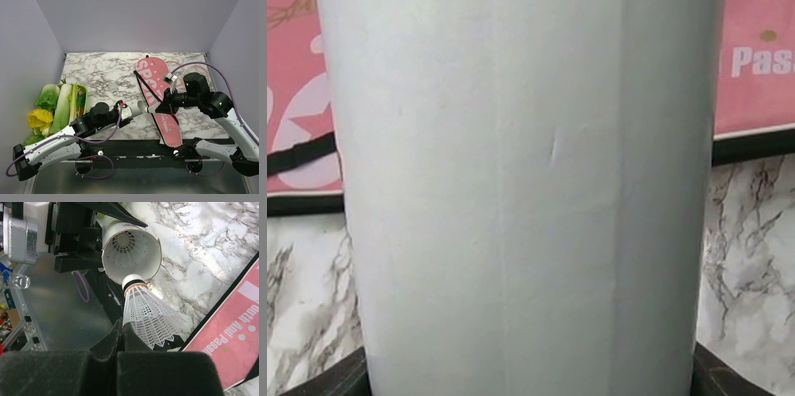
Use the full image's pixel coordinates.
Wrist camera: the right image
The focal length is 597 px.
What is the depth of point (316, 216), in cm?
44.5
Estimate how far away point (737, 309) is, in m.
0.34
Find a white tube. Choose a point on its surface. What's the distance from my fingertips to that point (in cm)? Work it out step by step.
Where the fingertips would meet: pixel (538, 347), depth ≈ 14.9 cm
White tube: pixel (530, 235), depth ≈ 7.8 cm
Forward = object depth − fingertip depth = 7.8 − 14.9 = -7.1 cm
Right of the fingertips ≈ 0.2 cm
Down from the fingertips ≈ -2.4 cm
Distance = √(forward² + right² + down²) = √((-7.1)² + 0.2² + (-2.4)²) = 7.5 cm
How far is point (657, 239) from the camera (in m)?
0.09
